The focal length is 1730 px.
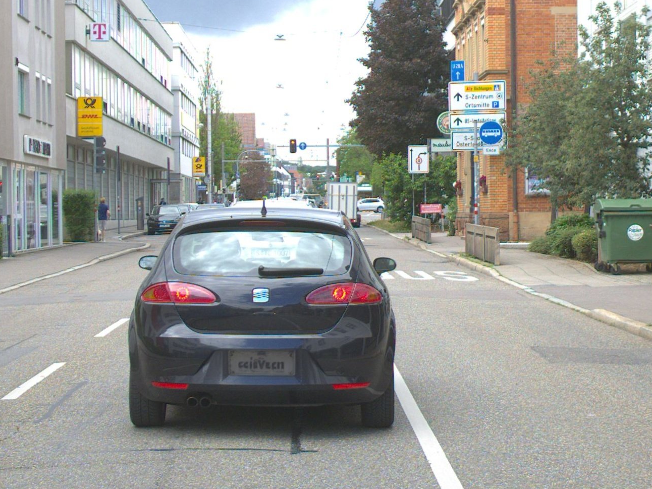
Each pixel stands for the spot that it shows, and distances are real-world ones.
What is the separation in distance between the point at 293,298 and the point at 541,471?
1.90 m

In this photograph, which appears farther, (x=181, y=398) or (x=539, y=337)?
(x=539, y=337)

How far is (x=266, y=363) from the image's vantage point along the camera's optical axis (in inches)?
406

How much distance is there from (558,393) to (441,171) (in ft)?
199

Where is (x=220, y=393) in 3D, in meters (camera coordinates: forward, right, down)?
(10.41, -0.64, 0.89)

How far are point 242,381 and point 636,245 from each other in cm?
2335

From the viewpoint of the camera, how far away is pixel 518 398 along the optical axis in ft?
43.9

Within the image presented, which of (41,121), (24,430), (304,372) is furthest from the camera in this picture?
(41,121)

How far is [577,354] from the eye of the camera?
17.4 metres

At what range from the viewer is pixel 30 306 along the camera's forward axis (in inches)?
1051

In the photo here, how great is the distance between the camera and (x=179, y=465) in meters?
9.97

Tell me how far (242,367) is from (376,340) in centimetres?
82

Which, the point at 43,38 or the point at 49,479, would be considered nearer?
the point at 49,479

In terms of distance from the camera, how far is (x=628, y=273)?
33075 millimetres

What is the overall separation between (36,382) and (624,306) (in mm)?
11883

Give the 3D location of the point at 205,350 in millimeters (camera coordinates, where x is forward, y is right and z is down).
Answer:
(10343, -720, 631)

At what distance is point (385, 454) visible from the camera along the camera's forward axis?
33.8ft

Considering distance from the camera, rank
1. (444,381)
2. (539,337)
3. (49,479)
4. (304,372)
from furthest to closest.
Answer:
(539,337), (444,381), (304,372), (49,479)

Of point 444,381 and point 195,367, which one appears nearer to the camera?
point 195,367

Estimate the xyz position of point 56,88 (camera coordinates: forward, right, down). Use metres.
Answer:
(52.23, -8.16, -4.69)

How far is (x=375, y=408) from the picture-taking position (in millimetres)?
10625

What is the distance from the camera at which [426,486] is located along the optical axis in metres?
9.30

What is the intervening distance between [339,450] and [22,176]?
3774cm
